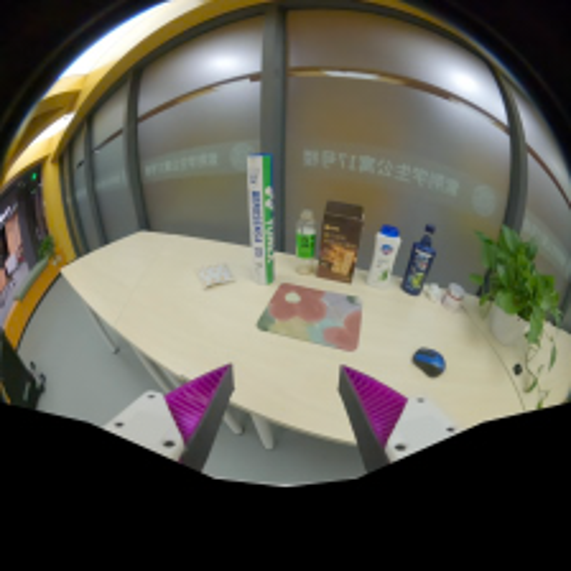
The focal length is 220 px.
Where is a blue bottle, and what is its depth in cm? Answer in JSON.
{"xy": [424, 253], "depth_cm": 56.9}
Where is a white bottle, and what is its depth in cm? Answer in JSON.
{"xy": [388, 243], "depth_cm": 59.8}
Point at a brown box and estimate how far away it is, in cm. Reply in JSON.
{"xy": [342, 228], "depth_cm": 61.2}
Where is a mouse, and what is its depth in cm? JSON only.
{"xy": [432, 360], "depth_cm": 41.1}
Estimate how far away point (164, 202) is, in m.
1.09
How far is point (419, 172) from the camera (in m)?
0.60
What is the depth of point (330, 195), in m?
0.78
